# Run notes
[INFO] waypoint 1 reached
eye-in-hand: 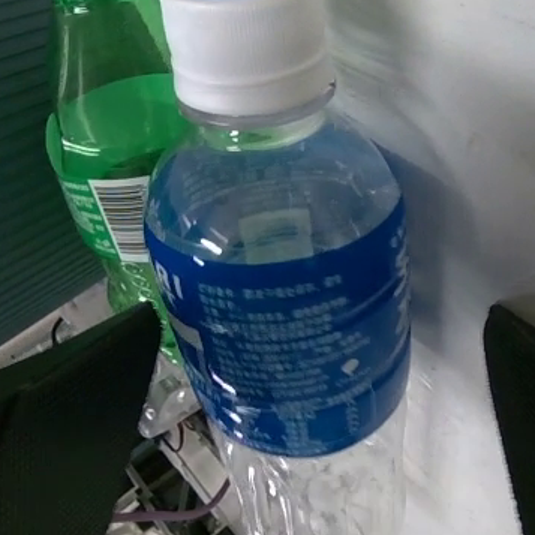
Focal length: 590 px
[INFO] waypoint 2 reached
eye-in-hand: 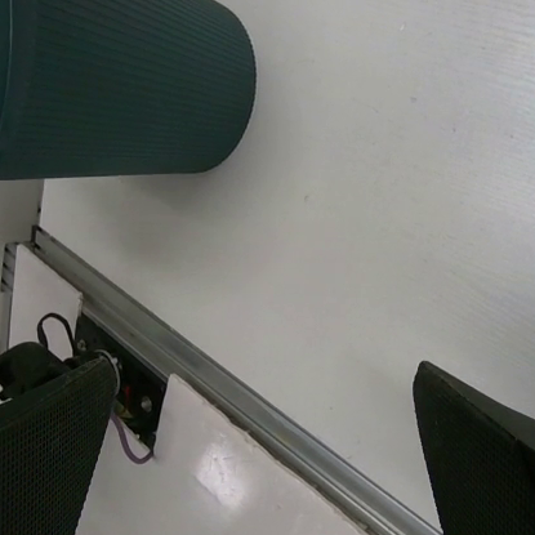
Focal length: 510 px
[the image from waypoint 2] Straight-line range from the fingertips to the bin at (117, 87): 28.4 centimeters.
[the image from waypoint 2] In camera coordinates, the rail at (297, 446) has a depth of 49.8 centimeters.
